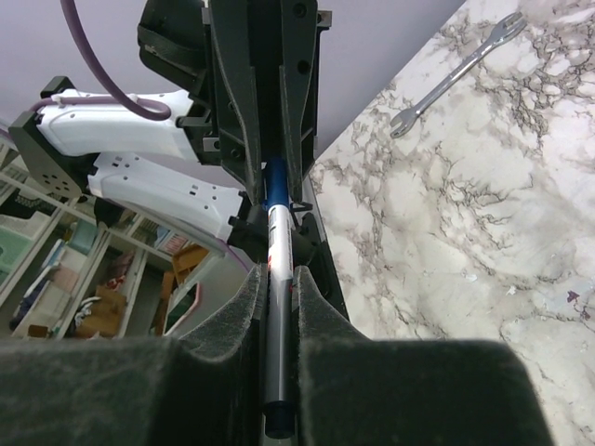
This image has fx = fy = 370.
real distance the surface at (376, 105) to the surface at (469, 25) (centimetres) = 19
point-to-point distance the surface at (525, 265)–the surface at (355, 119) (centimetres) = 47
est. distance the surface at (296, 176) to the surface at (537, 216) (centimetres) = 27
